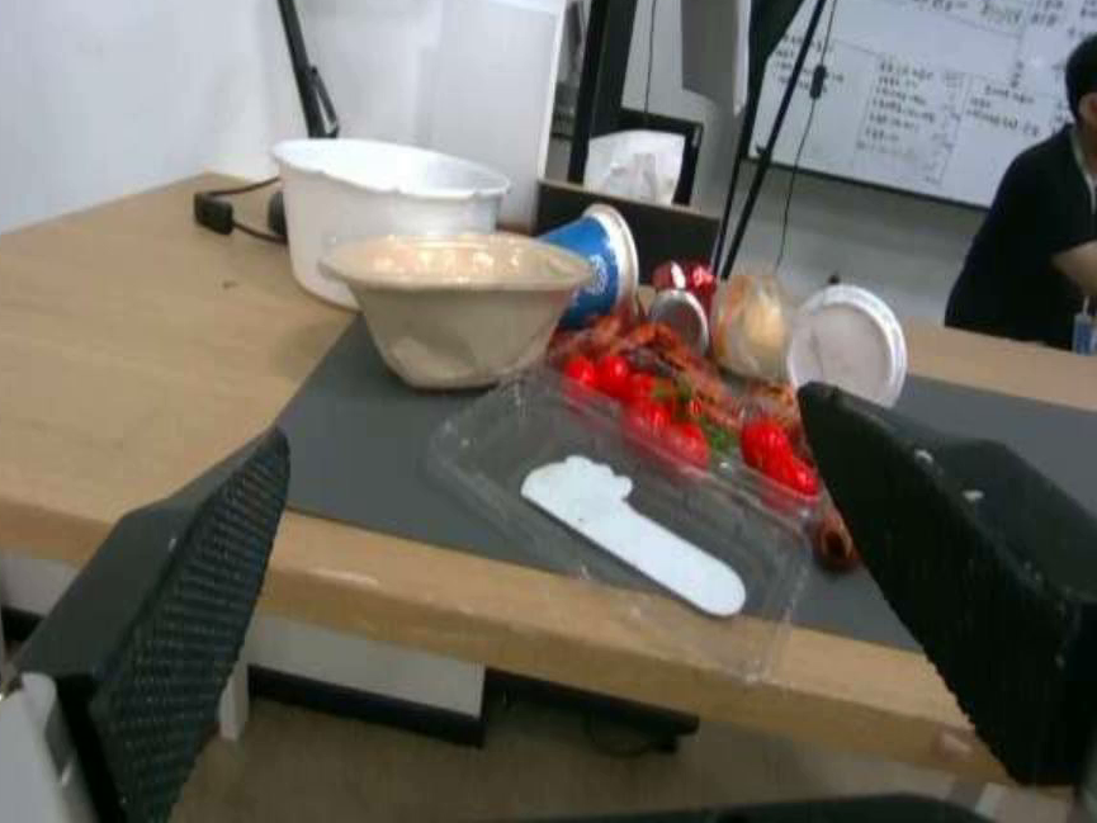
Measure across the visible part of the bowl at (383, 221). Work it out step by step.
True size ~ 18.1 cm
Opposite edges: (287, 225), (496, 217)
Size in the image = sqrt((496 - 287)**2 + (225 - 217)**2) = 209 px
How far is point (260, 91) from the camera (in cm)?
85.4
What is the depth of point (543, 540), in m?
0.304
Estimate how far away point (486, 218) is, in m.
0.533
